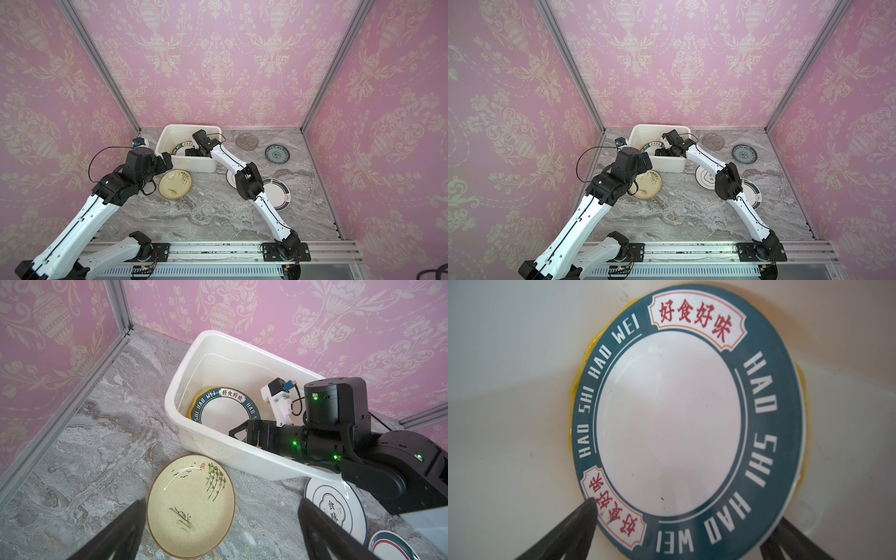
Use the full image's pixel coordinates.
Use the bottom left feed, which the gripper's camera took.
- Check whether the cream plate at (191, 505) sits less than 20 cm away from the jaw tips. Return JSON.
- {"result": false}
